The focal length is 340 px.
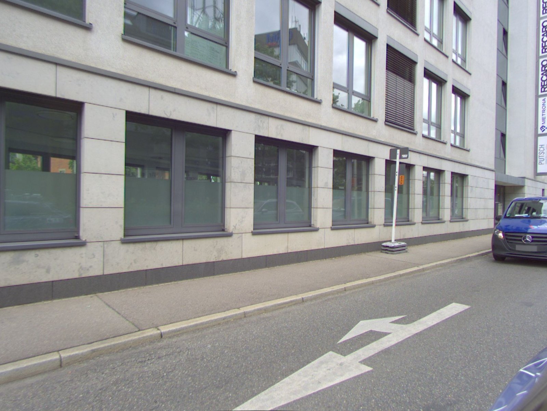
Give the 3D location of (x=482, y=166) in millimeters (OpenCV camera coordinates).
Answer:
(10171, -1825, 16990)

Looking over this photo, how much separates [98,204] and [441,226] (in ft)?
41.8

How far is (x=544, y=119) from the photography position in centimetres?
2482

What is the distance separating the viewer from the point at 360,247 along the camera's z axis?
9.84 meters

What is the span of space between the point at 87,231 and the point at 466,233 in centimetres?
1566

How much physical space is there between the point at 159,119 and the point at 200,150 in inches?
178

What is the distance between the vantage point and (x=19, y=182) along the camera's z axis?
4558 millimetres

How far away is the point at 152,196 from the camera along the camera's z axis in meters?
5.90

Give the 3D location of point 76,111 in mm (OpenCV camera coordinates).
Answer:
(-3010, -1375, 5025)

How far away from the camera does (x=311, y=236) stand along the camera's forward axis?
27.7 feet

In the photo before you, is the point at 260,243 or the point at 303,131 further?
the point at 303,131

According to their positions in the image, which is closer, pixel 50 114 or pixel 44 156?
pixel 44 156

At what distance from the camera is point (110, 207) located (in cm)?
517

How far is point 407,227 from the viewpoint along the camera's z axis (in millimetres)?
11819

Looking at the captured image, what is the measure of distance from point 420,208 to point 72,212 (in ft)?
36.9

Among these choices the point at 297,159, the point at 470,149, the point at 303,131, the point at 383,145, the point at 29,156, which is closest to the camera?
the point at 29,156

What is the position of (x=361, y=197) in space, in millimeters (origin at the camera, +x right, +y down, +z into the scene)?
(2636, -224, 10315)

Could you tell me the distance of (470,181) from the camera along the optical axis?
15984 millimetres

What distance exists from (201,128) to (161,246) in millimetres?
2272

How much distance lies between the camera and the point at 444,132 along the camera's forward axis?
14.2 metres

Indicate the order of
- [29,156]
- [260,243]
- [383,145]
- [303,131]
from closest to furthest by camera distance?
[29,156] → [260,243] → [303,131] → [383,145]

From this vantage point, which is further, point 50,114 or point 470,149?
point 470,149

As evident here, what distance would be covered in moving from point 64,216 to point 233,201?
2.97 metres
